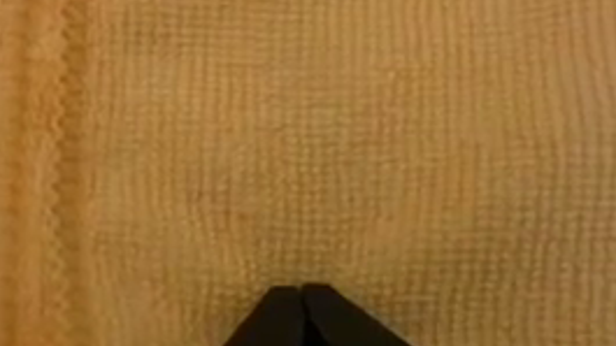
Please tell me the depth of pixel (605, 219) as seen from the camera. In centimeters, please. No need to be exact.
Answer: ~10 centimeters
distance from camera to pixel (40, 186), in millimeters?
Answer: ~98 millimeters
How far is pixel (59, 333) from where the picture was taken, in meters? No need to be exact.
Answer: ~0.09 meters
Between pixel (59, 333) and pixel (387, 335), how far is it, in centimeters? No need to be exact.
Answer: ~4 centimeters
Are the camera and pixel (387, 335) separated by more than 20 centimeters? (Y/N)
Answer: N
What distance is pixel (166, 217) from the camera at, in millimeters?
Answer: ~99 millimeters
